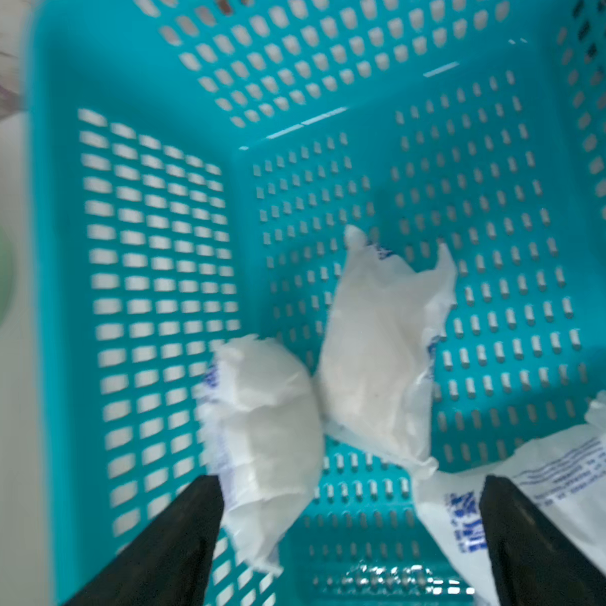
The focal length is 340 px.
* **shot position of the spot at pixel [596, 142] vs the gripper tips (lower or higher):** higher
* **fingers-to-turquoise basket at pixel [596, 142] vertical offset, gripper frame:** 8 cm up
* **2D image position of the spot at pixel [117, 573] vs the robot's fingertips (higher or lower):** lower
